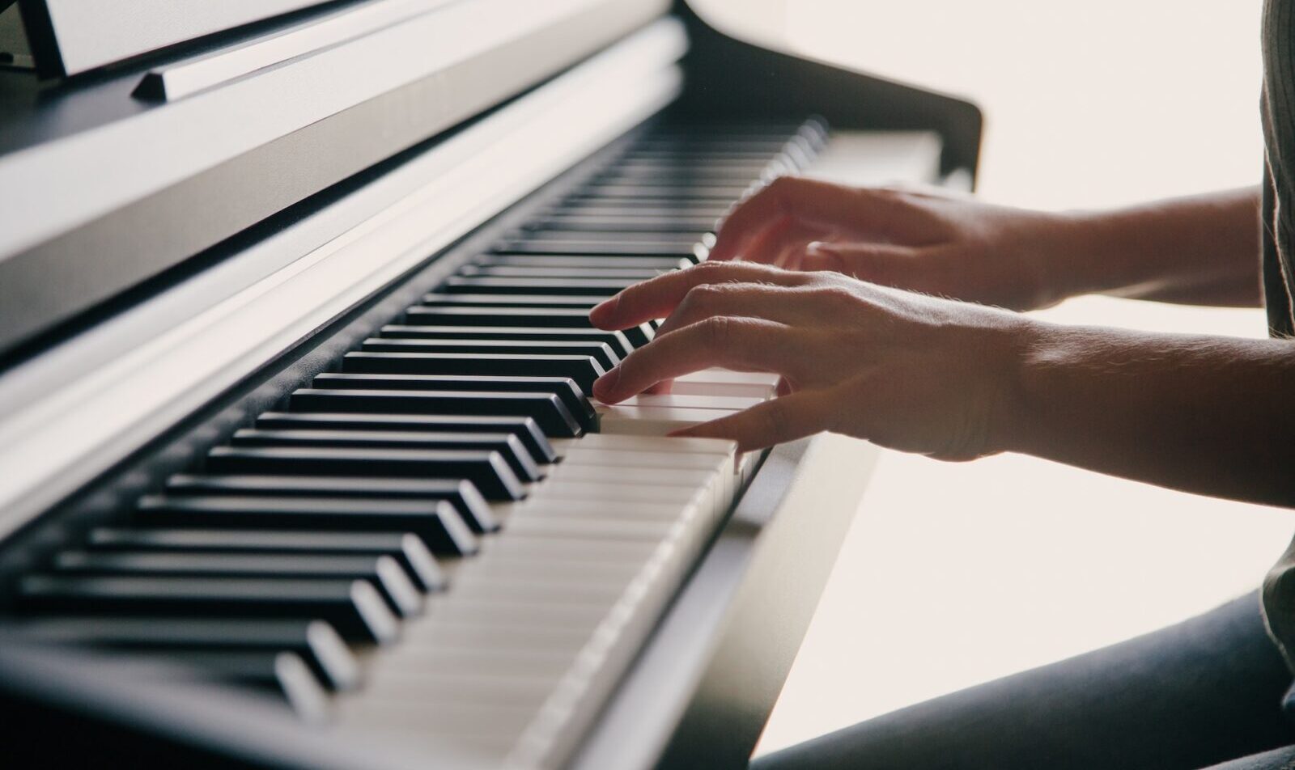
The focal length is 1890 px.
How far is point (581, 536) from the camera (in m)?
0.501
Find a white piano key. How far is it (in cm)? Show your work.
Position in the image: (638, 480)
Opposite edges: (554, 478), (725, 488)
Size in the image = sqrt((725 - 554)**2 + (488 - 478)**2) = 171 px
Physical size ~ 4.9 cm
Distance from the camera = focal length * physical size / size in the image = 1890 * 4.9 / 171 = 54.2 cm
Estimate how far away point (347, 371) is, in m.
0.591
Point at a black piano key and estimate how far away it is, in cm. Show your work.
Position in the image: (214, 601)
Opposite edges: (17, 590), (390, 611)
Size in the image = sqrt((390 - 17)**2 + (611 - 590)**2) = 374 px
Physical size ~ 9.0 cm
Distance from the camera = focal length * physical size / size in the image = 1890 * 9.0 / 374 = 45.5 cm
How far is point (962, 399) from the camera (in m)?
0.567
